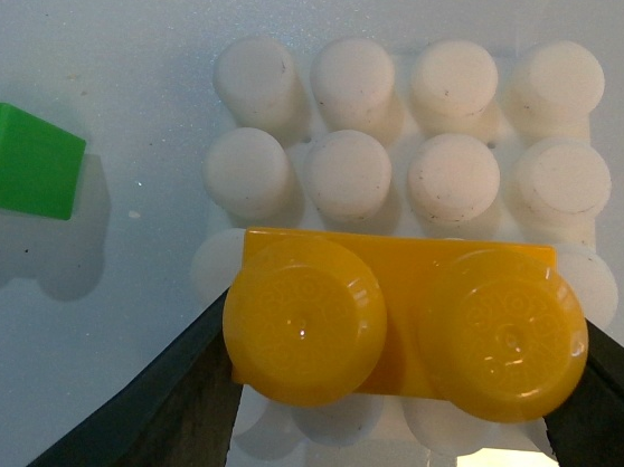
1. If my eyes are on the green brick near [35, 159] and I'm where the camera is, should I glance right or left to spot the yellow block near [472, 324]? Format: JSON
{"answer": "right"}
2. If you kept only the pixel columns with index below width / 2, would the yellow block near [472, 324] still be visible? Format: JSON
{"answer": "no"}
